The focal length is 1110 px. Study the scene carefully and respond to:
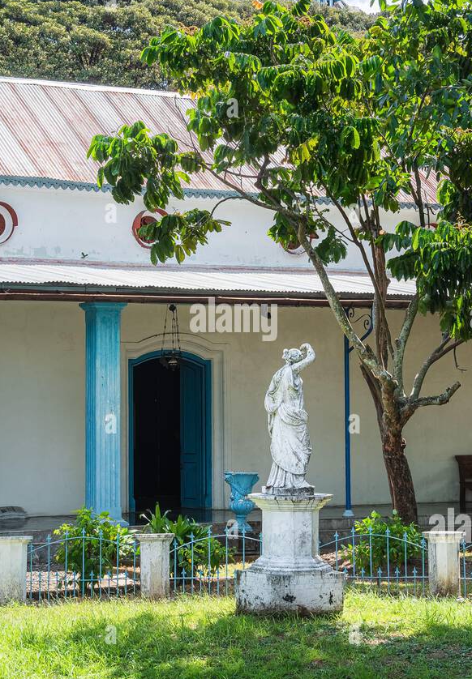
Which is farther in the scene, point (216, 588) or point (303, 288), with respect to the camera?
point (303, 288)

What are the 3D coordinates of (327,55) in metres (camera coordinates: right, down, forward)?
(0.91, -2.84, 11.19)

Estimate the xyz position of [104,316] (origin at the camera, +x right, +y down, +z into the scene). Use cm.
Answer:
(-167, -29, 1415)

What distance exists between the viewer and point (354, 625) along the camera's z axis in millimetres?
8748

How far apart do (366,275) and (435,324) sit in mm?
1444

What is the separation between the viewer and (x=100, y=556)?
11050mm

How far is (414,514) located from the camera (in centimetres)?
1310

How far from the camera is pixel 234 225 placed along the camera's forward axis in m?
16.9

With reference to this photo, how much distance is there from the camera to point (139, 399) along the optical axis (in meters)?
17.1

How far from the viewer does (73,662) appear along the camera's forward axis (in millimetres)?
7713

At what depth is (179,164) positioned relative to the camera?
11757 millimetres

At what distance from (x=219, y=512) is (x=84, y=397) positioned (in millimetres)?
2549

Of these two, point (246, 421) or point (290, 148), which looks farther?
point (246, 421)

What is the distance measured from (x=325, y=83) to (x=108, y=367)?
16.8ft

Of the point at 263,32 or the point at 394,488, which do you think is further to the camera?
the point at 394,488

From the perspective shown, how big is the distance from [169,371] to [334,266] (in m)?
3.10

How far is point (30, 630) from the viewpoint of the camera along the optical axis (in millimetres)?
8548

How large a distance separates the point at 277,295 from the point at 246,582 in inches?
224

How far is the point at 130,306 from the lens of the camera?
16.4 metres

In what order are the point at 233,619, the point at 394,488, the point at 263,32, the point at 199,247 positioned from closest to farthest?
the point at 233,619 < the point at 263,32 < the point at 394,488 < the point at 199,247

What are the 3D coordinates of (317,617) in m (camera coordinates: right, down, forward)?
(0.66, 2.27, 9.04)

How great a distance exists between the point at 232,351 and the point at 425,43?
6815 millimetres

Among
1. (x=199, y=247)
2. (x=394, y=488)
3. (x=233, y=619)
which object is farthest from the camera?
(x=199, y=247)
